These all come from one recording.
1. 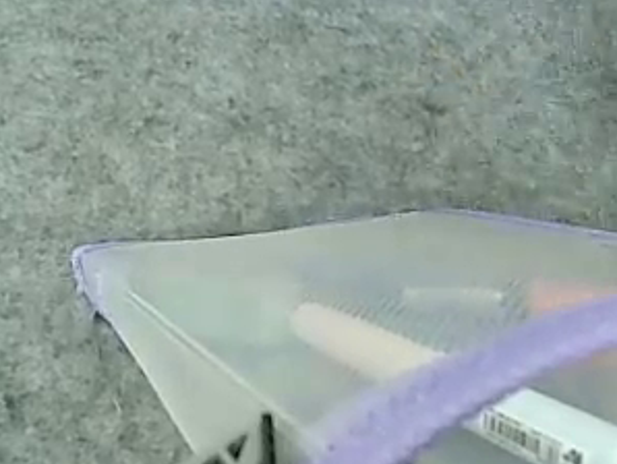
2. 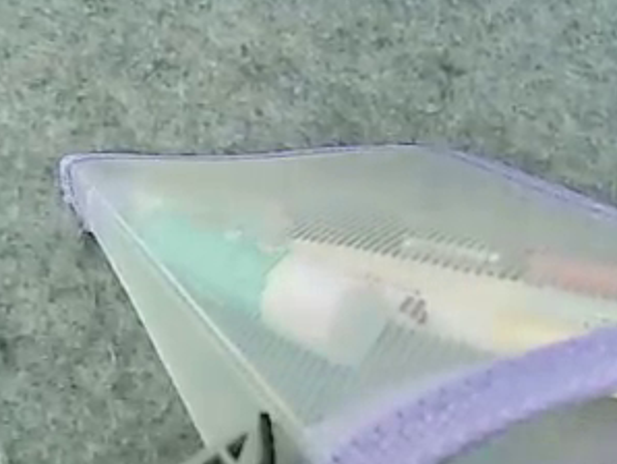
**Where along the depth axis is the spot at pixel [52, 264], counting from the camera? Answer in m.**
0.288 m.

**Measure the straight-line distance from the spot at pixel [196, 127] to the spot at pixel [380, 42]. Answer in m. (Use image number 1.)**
Close to 0.082 m.

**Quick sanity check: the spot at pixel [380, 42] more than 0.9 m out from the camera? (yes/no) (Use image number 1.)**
no

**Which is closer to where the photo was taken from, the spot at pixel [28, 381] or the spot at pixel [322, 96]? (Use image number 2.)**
The spot at pixel [28, 381], it seems.

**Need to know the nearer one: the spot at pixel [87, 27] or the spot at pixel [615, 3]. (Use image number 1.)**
The closer one is the spot at pixel [87, 27].

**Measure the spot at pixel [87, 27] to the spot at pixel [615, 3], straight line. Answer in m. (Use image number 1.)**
Just about 0.216 m.

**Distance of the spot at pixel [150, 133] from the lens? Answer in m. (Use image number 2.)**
The spot at pixel [150, 133] sits about 0.310 m away.

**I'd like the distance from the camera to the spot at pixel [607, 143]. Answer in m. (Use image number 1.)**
Roughly 0.368 m.

